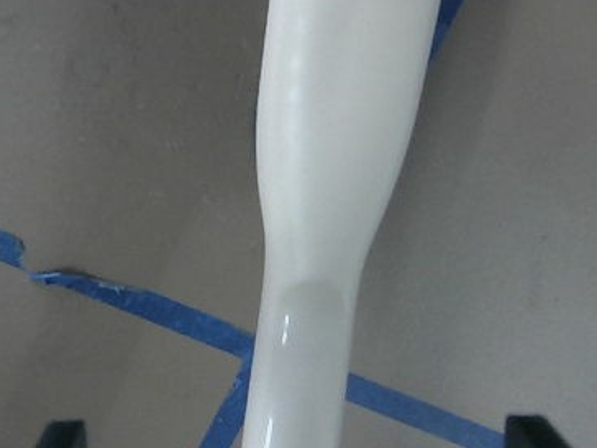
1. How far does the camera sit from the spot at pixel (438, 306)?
Around 25.4 centimeters.
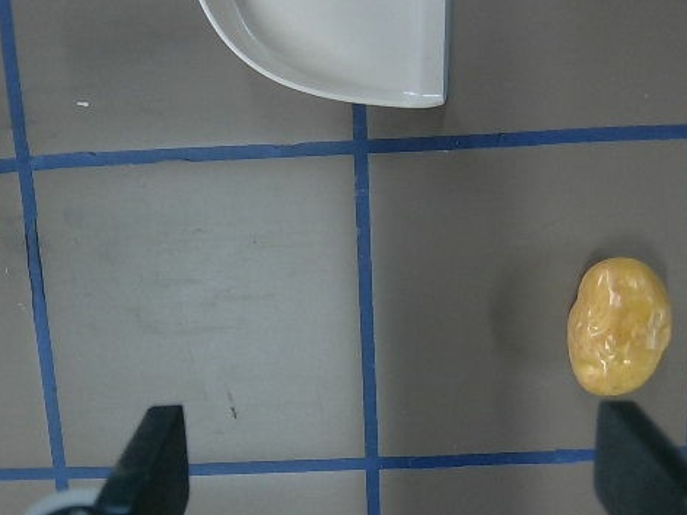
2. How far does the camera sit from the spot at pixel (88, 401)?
Around 51.3 centimeters.
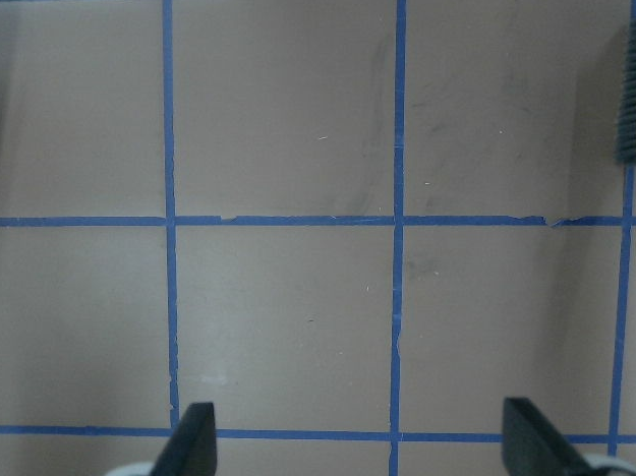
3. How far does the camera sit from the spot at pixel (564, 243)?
Around 49.4 centimeters.
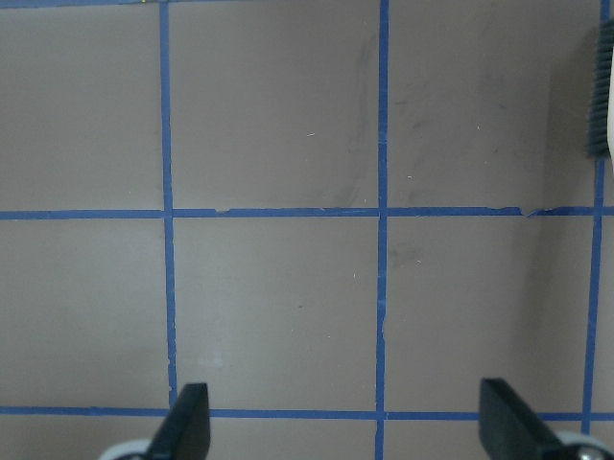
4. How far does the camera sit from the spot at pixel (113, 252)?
Around 51.7 centimeters.
